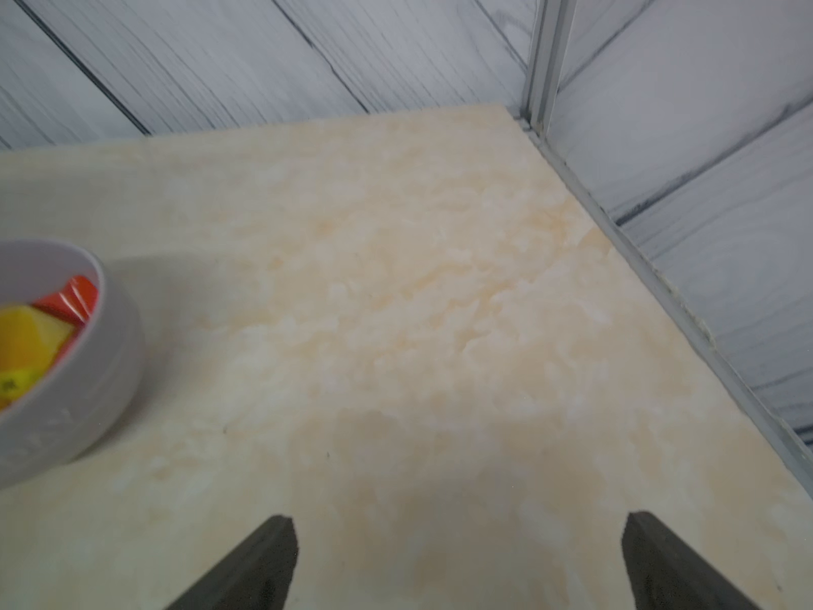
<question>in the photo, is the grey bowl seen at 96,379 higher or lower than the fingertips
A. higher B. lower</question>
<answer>A. higher</answer>
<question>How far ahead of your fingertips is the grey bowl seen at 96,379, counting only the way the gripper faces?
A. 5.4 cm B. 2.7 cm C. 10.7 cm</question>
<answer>A. 5.4 cm</answer>
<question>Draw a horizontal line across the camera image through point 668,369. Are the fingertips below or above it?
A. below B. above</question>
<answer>A. below</answer>
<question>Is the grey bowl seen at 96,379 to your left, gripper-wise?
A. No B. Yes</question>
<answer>B. Yes</answer>
